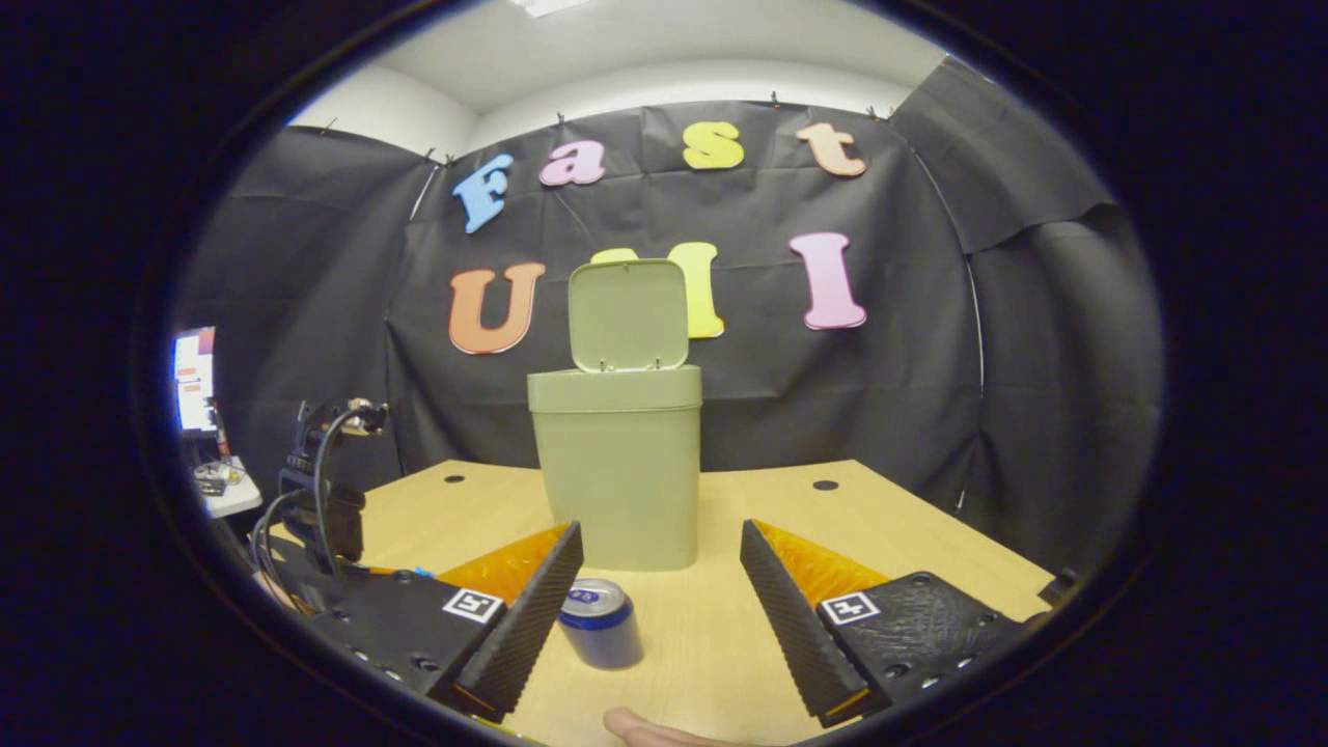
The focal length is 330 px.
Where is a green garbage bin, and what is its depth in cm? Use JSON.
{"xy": [618, 477], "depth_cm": 34.9}
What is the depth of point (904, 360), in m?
0.705
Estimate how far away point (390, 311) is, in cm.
81.9
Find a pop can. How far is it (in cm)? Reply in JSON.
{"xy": [600, 620], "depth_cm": 17.2}
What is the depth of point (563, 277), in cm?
88.1
